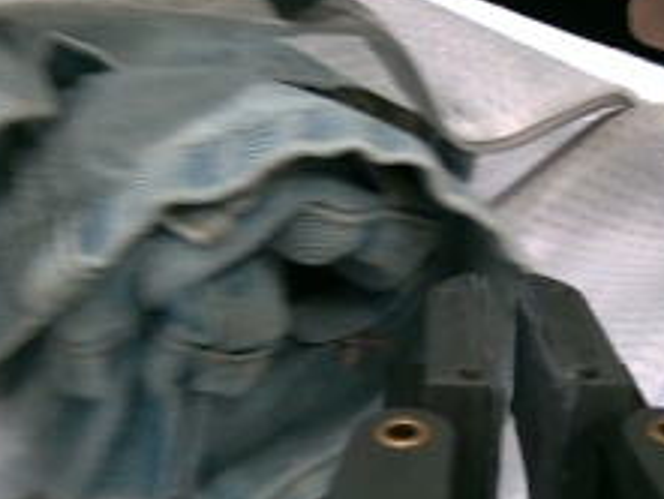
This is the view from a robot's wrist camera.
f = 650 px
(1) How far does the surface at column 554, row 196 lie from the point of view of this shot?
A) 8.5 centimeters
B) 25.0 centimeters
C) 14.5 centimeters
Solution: B
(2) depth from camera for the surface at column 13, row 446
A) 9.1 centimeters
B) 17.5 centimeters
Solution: B
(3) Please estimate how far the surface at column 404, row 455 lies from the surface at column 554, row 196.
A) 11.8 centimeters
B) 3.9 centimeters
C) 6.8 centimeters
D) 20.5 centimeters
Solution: D
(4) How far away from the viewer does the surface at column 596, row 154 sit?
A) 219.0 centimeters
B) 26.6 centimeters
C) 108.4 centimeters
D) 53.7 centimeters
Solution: B
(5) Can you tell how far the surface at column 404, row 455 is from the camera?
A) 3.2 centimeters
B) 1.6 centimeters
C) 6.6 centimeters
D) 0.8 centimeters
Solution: C
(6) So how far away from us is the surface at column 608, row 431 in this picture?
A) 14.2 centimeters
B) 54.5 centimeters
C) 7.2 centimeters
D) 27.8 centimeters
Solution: C
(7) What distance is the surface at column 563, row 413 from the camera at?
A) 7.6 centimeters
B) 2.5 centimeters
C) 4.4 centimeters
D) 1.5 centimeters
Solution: A
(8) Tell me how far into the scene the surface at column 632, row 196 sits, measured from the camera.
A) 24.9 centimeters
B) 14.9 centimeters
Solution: A
